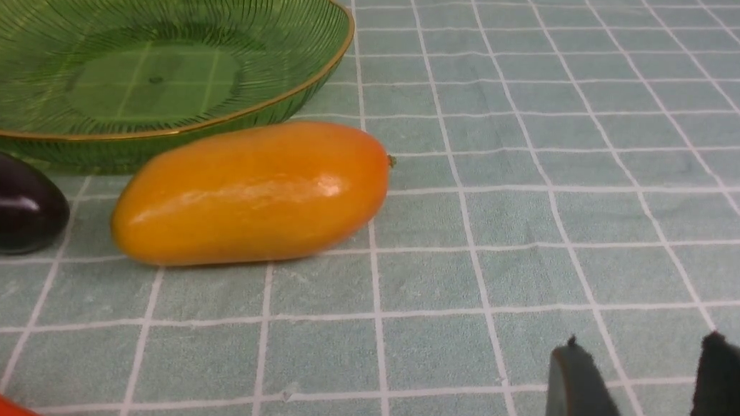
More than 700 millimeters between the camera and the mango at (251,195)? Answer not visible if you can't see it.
No.

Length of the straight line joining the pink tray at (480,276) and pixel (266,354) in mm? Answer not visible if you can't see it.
not visible

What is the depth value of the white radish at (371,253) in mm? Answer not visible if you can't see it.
not visible

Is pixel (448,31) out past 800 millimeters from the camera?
No.

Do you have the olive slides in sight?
No.

